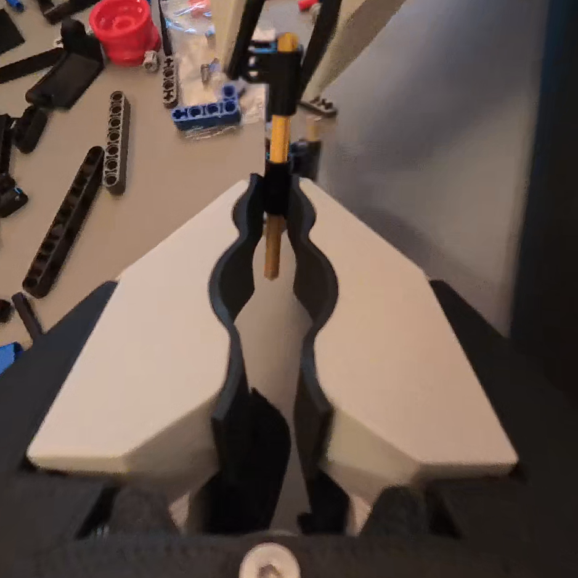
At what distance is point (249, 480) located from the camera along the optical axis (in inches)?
6.59

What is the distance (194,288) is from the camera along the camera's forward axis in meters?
0.092

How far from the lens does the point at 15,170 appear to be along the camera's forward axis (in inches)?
8.78

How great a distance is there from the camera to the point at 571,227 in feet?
0.569

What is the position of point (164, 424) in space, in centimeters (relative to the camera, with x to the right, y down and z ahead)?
(-1.7, 1.8, 7.0)

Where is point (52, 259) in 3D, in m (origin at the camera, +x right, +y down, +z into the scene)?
(-0.095, -0.013, 0.195)

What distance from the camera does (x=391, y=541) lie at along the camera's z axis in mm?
56

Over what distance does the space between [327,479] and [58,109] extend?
20.8 centimetres

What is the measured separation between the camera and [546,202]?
18.3 centimetres

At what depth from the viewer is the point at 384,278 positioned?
9.5 cm

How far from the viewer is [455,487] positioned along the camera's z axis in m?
0.065

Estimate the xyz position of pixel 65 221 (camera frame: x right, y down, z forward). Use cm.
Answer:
(-9.4, -2.9, 20.3)

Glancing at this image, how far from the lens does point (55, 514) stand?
6.1 centimetres
